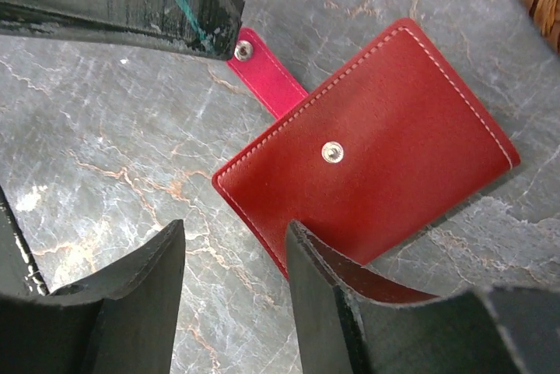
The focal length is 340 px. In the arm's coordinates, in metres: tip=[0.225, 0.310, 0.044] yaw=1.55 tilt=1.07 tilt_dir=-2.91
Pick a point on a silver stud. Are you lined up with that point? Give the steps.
Silver stud: at (333, 149)
Spot straight below the gripper: (241, 226)
Offset right in the image ≈ 0.042 m
Offset up in the image ≈ 0.032 m
Image right, in the arm's axes = (cos(yaw), sin(yaw)) = (cos(1.55), sin(1.55)) = (0.021, 1.000)
Image up, in the arm's axes = (-sin(yaw), cos(yaw)) = (-1.000, 0.021)
Move = offset right * image right + offset up * image up = 0.042 * (0.021, 1.000) + 0.032 * (-1.000, 0.021) = (-0.031, 0.043) m
Goal = tip + move = (0.225, 0.310) + (-0.031, 0.043) = (0.194, 0.353) m
Distance to move = sqrt((-0.031)^2 + 0.043^2) = 0.053 m
Lined up (within 0.02 m)? 0.053 >= 0.02, so no
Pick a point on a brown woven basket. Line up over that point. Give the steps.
Brown woven basket: at (552, 17)
Spot straight below the gripper: (241, 226)
Offset right in the image ≈ 0.123 m
Offset up in the image ≈ 0.079 m
Image right, in the arm's axes = (cos(yaw), sin(yaw)) = (cos(1.55), sin(1.55)) = (0.021, 1.000)
Image up, in the arm's axes = (-sin(yaw), cos(yaw)) = (-1.000, 0.021)
Move = offset right * image right + offset up * image up = 0.123 * (0.021, 1.000) + 0.079 * (-1.000, 0.021) = (-0.076, 0.125) m
Goal = tip + move = (0.225, 0.310) + (-0.076, 0.125) = (0.149, 0.435) m
Distance to move = sqrt((-0.076)^2 + 0.125^2) = 0.146 m
Lined up before moving (within 0.02 m)? 0.146 >= 0.02, so no
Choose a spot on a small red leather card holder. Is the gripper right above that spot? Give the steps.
Small red leather card holder: at (390, 144)
Spot straight below the gripper: (241, 226)
Offset right in the image ≈ 0.064 m
Offset up in the image ≈ 0.032 m
Image right, in the arm's axes = (cos(yaw), sin(yaw)) = (cos(1.55), sin(1.55)) = (0.021, 1.000)
Image up, in the arm's axes = (-sin(yaw), cos(yaw)) = (-1.000, 0.021)
Move = offset right * image right + offset up * image up = 0.064 * (0.021, 1.000) + 0.032 * (-1.000, 0.021) = (-0.031, 0.065) m
Goal = tip + move = (0.225, 0.310) + (-0.031, 0.065) = (0.194, 0.375) m
Distance to move = sqrt((-0.031)^2 + 0.065^2) = 0.072 m
Lined up (within 0.02 m)? 0.072 >= 0.02, so no
